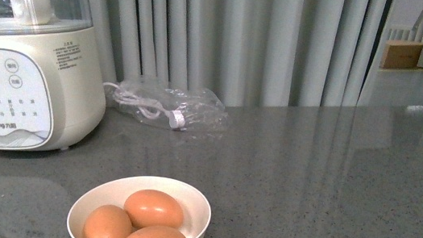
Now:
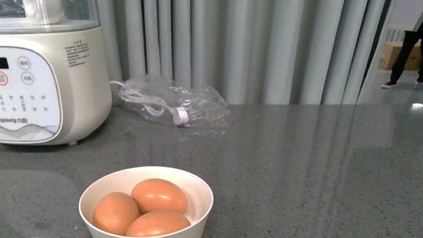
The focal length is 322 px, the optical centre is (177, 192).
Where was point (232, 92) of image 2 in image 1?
[229, 93]
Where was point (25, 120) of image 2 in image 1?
[14, 125]
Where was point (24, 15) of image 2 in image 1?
[12, 15]
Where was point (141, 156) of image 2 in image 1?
[135, 162]
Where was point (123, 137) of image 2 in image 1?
[117, 142]
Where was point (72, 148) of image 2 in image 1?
[63, 154]
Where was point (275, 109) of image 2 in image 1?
[273, 111]
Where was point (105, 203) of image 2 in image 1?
[95, 218]
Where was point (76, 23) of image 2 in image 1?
[67, 24]
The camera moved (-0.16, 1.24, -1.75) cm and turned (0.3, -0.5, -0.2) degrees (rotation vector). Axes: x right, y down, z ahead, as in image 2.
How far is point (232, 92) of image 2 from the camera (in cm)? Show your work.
In image 1: (229, 93)
Lens distortion: small
Corrected for the turn = (229, 93) rotated by (-0.3, 0.5, 0.2) degrees = (232, 95)
Shift in y = 95 - 92 = 3 px, too small to triangulate
Depth ≈ 71.3 cm
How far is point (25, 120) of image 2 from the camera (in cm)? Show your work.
In image 1: (14, 125)
Lens distortion: small
Corrected for the turn = (14, 125) rotated by (-0.3, 0.5, 0.2) degrees = (18, 126)
Shift in x = 18 - 25 = -7 px, too small to triangulate
Depth ≈ 44.4 cm
